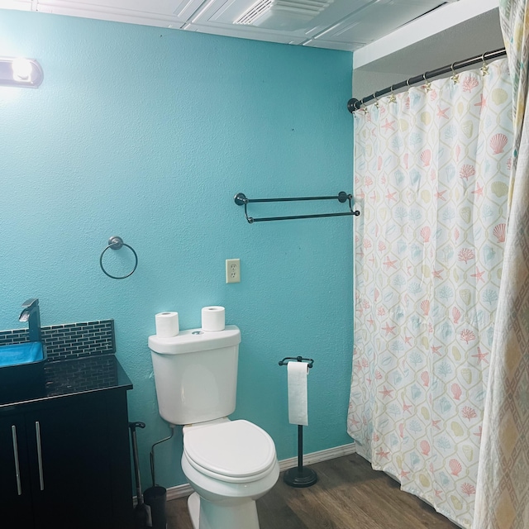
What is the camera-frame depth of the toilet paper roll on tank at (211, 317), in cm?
235.0
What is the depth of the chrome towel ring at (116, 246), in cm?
223.2
